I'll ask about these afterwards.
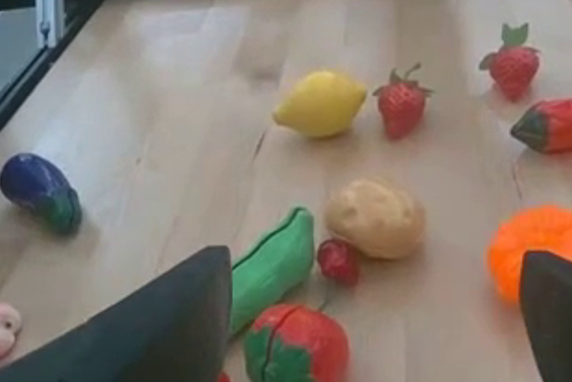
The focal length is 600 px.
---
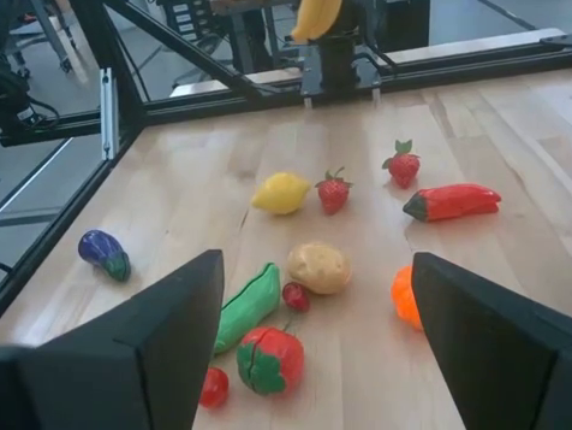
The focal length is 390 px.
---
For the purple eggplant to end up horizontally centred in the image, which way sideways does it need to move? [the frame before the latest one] right
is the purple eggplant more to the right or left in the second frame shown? left
